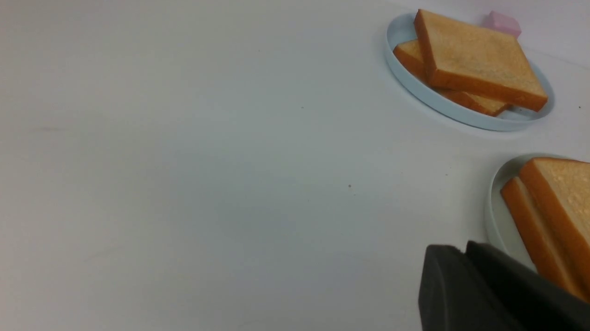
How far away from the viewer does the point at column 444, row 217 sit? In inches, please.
about 12.1 inches
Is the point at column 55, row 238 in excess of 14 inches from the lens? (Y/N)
N
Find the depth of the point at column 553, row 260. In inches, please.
about 10.9 inches
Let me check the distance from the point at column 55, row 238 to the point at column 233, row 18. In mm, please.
about 284 millimeters
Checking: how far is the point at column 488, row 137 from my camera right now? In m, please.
about 0.391 meters
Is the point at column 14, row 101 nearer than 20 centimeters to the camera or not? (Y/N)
N
